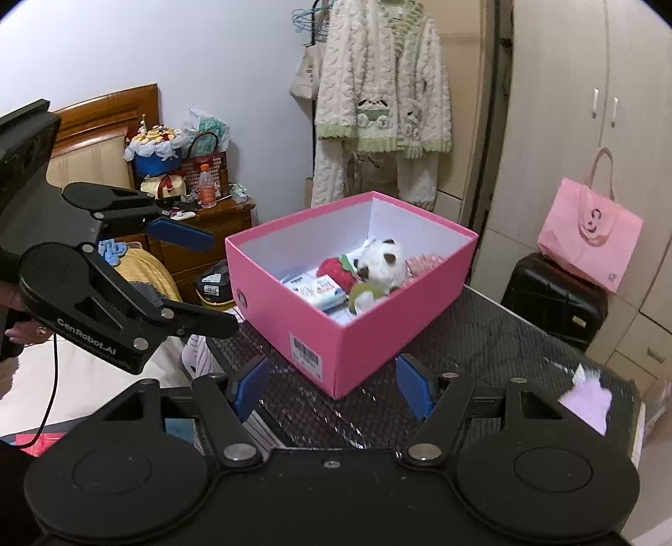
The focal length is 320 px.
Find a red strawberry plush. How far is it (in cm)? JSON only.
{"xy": [333, 268], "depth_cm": 44.6}
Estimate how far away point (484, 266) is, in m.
1.152
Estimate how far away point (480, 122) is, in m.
1.030
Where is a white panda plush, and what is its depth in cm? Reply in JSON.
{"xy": [381, 263], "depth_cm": 43.4}
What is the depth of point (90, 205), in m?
0.160
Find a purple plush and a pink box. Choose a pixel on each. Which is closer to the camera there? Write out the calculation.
Purple plush: pixel (589, 401), depth ≈ 24.7 cm
Pink box: pixel (378, 335), depth ≈ 30.6 cm
Depths: 24.7 < 30.6
Closer: purple plush
